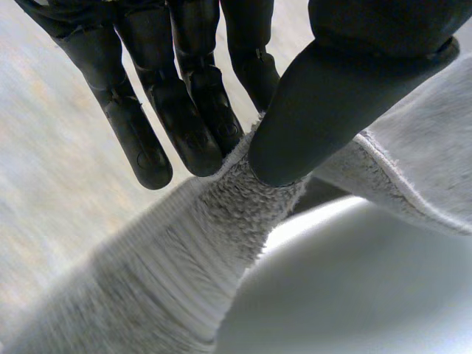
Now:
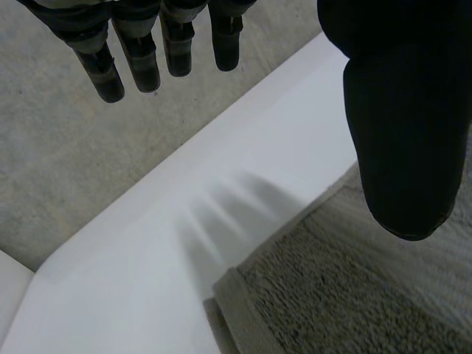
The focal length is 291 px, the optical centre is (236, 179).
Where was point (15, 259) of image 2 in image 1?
out of view
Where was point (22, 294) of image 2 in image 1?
out of view
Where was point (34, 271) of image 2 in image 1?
out of view
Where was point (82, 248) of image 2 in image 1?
out of view
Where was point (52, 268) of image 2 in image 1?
out of view
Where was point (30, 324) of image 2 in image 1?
out of view
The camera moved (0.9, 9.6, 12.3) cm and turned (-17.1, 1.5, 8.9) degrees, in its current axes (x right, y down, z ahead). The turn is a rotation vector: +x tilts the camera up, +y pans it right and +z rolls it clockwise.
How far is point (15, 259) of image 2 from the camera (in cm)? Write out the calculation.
Same point in image 1: out of view, so can't triangulate
Depth ≈ 48.9 cm
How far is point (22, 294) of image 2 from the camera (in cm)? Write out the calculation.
Same point in image 1: out of view, so can't triangulate
Depth ≈ 42.6 cm
